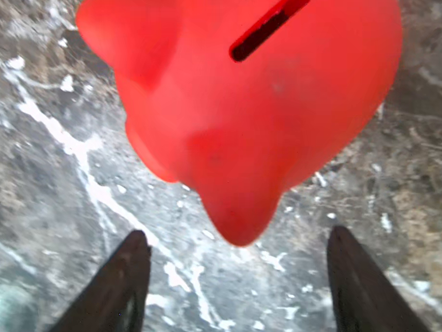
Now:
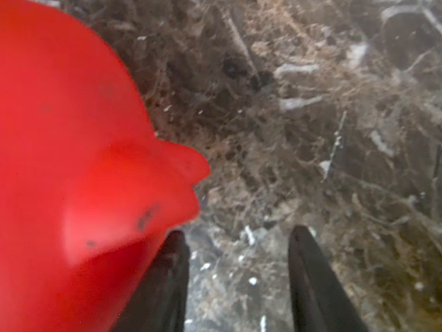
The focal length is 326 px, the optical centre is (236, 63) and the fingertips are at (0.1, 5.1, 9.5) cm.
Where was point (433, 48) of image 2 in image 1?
out of view
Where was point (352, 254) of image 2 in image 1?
[419, 181]
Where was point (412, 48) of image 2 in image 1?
out of view
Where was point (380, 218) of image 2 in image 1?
[441, 144]
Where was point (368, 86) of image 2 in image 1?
[409, 27]
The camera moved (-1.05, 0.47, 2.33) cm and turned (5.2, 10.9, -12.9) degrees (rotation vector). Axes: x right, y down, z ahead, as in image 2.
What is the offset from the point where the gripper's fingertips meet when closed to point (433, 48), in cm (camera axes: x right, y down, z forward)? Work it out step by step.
In image 1: out of view, so can't triangulate
Depth: about 18.2 cm
Right of the camera = (x - centre x) * depth / focal length = (433 - 236) * 18.2 / 326 = 11.0 cm
Down from the camera = (y - centre y) * depth / focal length = (48 - 63) * 18.2 / 326 = -0.8 cm
From the fingertips = (right, down, depth) - fingertips = (11.0, -0.8, 18.2) - (0.1, 5.1, 9.5) = (10.9, -5.9, 8.7) cm
Between the fingers? no
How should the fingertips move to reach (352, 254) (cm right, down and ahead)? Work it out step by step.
In image 1: (419, 181)
Lens distortion: small
Corrected for the turn = (419, 181) rotated by (-5.2, -10.9, 12.9) degrees = (319, 235)
Shift in x = 319 - 352 = -33 px
Pixels from centre = 319 - 236 = 83 px
Depth = (focal length * move right - pixels from centre * move ahead) / shift = (326 * (-1.05) - 83 * 2.33) / (-33) = (-342.3 - 193.39) / (-33) = -535.69 / (-33) = 16.2 cm
Right of the camera: about 5.8 cm
Down from the camera: about 8.9 cm
From the fingertips = (right, down, depth) - fingertips = (5.8, 8.9, 16.2) - (0.1, 5.1, 9.5) = (5.7, 3.8, 6.7) cm
Between the fingers? no
